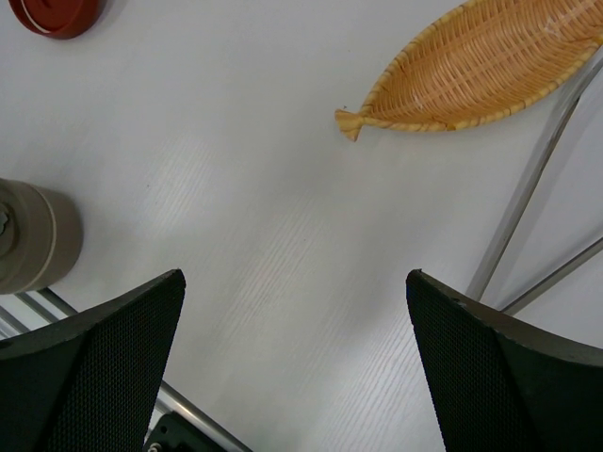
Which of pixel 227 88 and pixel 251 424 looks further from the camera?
pixel 227 88

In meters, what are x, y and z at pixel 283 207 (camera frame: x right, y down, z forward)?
(-0.018, -0.021, 0.362)

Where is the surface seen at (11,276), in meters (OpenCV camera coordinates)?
(-0.268, 0.044, 0.338)

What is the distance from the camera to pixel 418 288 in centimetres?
13.7

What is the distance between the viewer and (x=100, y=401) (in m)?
0.088

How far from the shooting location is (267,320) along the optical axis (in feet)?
1.166

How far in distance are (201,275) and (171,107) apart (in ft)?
0.599

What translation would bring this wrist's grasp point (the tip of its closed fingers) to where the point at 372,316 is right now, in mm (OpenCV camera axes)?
(69, 60, 189)

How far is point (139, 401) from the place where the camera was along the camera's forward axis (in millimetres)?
110

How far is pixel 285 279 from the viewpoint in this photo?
35.6 cm

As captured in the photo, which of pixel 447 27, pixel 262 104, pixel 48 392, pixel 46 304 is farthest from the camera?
pixel 46 304

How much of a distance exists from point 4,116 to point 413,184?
0.476 metres

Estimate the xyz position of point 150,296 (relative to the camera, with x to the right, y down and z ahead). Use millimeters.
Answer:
(-48, 21, 117)

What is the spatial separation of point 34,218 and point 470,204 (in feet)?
1.323

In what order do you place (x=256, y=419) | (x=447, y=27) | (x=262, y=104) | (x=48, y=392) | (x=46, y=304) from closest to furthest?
(x=48, y=392)
(x=447, y=27)
(x=256, y=419)
(x=262, y=104)
(x=46, y=304)

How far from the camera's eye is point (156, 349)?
0.402ft

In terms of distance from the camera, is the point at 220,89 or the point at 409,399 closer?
the point at 409,399

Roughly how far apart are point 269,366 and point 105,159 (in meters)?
0.283

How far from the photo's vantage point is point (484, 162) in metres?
0.332

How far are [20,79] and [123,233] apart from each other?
0.237m

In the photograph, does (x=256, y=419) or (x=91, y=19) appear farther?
(x=91, y=19)

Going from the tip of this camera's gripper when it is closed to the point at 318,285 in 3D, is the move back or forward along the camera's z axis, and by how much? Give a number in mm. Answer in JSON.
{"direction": "forward", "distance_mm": 200}

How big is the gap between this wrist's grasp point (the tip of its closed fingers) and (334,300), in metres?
0.205

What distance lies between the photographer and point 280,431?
1.128 ft

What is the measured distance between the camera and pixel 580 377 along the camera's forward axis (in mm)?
58

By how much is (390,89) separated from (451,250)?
5.99 inches

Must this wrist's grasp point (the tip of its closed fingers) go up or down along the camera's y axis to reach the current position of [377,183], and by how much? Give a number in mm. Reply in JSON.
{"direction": "up", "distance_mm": 63}
